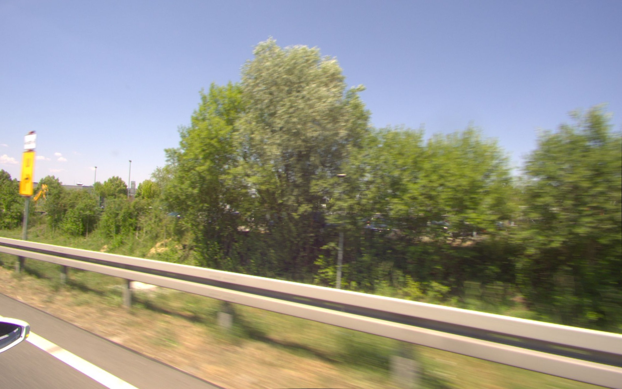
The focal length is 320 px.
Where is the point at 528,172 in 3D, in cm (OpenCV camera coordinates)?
(771, -96, 1129)

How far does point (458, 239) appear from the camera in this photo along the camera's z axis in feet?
42.0

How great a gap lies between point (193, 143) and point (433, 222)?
1165 cm

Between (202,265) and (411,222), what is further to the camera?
(202,265)

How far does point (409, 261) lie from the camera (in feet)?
43.2

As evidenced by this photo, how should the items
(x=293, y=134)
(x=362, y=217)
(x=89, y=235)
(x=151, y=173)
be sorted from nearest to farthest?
(x=293, y=134) → (x=362, y=217) → (x=89, y=235) → (x=151, y=173)

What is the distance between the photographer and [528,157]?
9.97 metres

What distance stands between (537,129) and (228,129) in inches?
448

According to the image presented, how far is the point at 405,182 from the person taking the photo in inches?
467

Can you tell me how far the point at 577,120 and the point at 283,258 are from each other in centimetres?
1233

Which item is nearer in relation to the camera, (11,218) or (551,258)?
(551,258)

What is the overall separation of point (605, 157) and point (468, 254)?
6372mm

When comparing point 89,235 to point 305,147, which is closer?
point 305,147

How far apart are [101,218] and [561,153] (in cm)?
3212

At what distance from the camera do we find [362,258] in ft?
46.9

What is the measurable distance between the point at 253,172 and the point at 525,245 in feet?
36.1

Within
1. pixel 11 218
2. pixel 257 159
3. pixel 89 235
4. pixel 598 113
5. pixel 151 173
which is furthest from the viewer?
pixel 151 173

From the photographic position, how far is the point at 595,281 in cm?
970

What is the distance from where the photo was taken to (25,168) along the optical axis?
6901mm

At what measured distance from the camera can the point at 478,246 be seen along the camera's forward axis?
43.2 ft

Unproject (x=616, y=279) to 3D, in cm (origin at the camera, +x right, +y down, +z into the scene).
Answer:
(954, 239, 996)

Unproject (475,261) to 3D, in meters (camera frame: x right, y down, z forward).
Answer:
(7.27, 2.60, 14.10)

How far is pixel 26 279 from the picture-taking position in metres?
6.16
